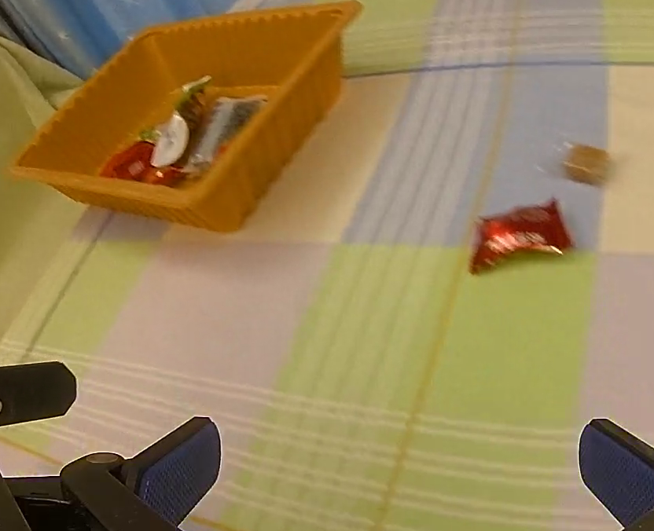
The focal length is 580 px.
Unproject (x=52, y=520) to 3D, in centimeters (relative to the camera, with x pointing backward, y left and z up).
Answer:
(-8.0, 4.5, -4.0)

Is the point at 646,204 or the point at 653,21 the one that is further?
the point at 653,21

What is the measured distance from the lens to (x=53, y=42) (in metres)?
1.217

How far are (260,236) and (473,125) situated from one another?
0.514ft

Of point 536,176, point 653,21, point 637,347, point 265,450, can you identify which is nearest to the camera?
point 637,347

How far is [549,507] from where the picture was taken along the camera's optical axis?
8.28 inches

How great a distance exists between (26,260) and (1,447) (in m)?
0.914

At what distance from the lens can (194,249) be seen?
395mm

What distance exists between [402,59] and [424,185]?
0.155m

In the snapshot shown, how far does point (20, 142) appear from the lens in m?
1.198

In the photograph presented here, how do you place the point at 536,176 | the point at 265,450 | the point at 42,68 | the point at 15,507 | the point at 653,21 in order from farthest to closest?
the point at 42,68, the point at 653,21, the point at 536,176, the point at 265,450, the point at 15,507

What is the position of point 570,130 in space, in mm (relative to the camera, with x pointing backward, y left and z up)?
(-337, -149, 85)

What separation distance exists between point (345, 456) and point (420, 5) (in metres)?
0.416

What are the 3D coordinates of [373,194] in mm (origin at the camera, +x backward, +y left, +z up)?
(-364, -29, 44)

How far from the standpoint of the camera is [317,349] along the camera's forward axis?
0.305 metres

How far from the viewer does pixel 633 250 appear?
0.269 m

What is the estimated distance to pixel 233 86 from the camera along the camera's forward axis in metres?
0.521

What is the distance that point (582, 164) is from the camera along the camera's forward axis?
30.3 cm

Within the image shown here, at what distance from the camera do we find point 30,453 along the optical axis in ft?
1.104

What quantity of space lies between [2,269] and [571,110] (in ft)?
3.991

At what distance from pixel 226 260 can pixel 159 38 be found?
0.293 meters

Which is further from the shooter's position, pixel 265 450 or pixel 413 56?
pixel 413 56

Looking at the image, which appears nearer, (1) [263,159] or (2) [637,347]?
(2) [637,347]
